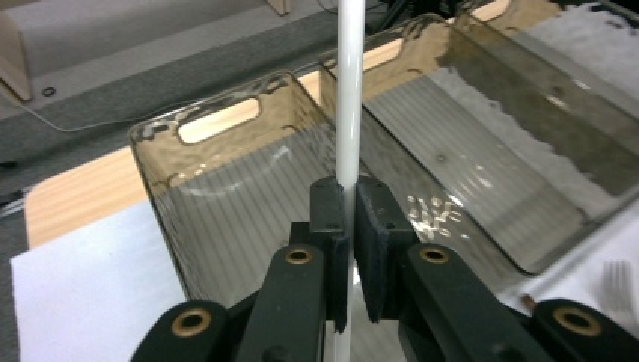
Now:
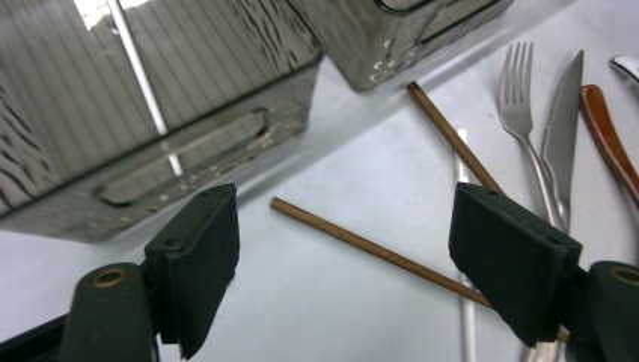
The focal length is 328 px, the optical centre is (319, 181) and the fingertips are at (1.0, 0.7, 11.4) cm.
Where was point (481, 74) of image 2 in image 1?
[580, 280]
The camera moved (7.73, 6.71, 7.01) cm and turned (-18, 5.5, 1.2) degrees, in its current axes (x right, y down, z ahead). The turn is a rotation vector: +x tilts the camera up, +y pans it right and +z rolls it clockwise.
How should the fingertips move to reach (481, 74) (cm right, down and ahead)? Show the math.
In image 1: (580, 280)
Lens distortion: small
With the camera's turn undone = (580, 280) rotated by (18, -5.5, -1.2) degrees = (524, 167)
Parallax in y = 167 - 74 = 93 px
Pixels from centre = 167 - 181 = -14 px
Depth = (focal length * move down - pixels from centre * move ahead) / parallax = (328 * 6.71 - (-14) * 7.01) / 93 = (2200.88 - (-98.14)) / 93 = 2299.02 / 93 = 24.7 cm
Right of the camera = (x - centre x) * depth / focal length = (481 - 319) * 24.7 / 328 = 12.2 cm
Down from the camera = (y - centre y) * depth / focal length = (74 - 181) * 24.7 / 328 = -8.1 cm
Offset = (right, down, depth) - fingertips = (12.2, -8.1, 24.7) - (1.0, 0.7, 11.4) = (11.2, -8.8, 13.3) cm
If I closed now, would that point be between the fingertips? no
